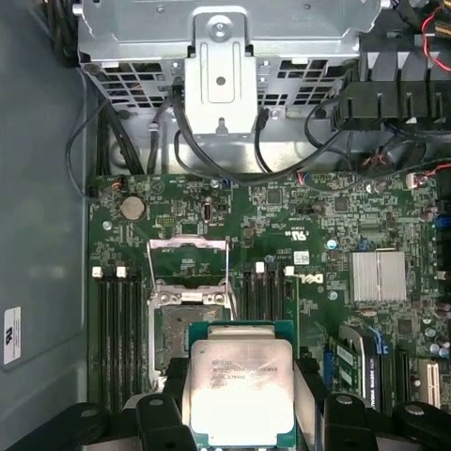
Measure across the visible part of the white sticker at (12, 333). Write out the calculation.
Physical size ≈ 3.0 cm
Endpoints: (12, 308), (12, 361)
Size in pixels = 361 − 308 = 53 px
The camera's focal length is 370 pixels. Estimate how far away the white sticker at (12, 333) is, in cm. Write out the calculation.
Depth = focal length × physical size / size in pixels = 370 × 3.0 / 53 = 20.9 cm
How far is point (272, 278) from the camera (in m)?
0.314
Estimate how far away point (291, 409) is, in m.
0.153
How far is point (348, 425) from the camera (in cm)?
9.7
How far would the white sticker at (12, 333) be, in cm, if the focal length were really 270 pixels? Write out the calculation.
Depth = focal length × physical size / size in pixels = 270 × 3.0 / 53 = 15.3 cm
